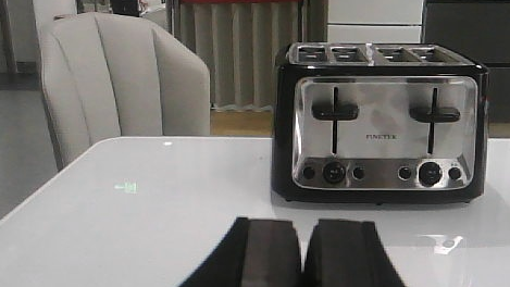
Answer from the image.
Looking at this photo, what's the depth of the toaster? [inches] 24.8 in
For a two-finger grasp, how wide is the toaster? [inches] 9.9 in
